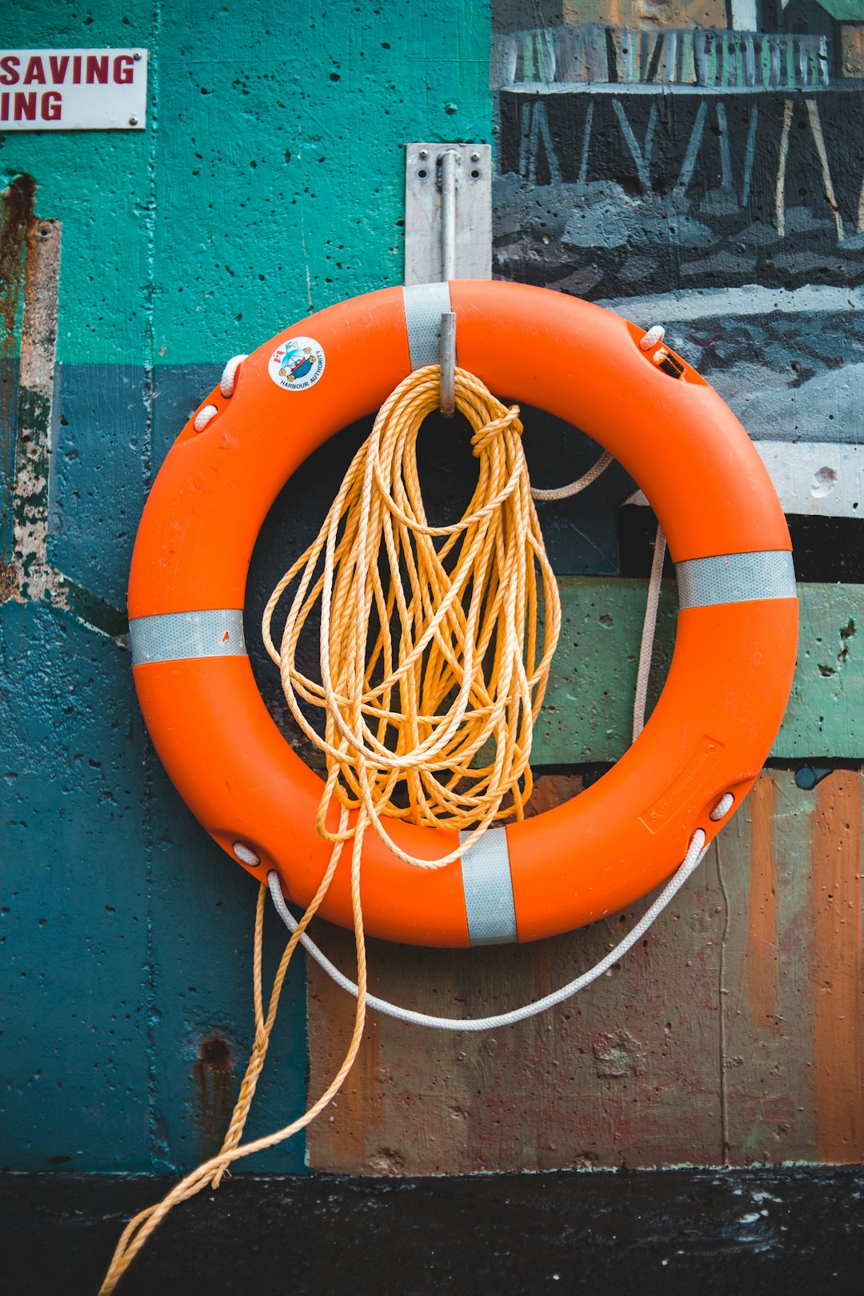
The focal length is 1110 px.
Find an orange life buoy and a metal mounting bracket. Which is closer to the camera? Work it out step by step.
Orange life buoy: pixel (690, 706), depth ≈ 119.7 cm
Metal mounting bracket: pixel (434, 211), depth ≈ 134.5 cm
Depths: 119.7 < 134.5
Closer: orange life buoy
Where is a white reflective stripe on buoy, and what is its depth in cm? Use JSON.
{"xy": [736, 578], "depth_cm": 119.2}
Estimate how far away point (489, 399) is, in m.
1.215
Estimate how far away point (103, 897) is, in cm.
131.7
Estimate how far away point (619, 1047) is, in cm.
129.9
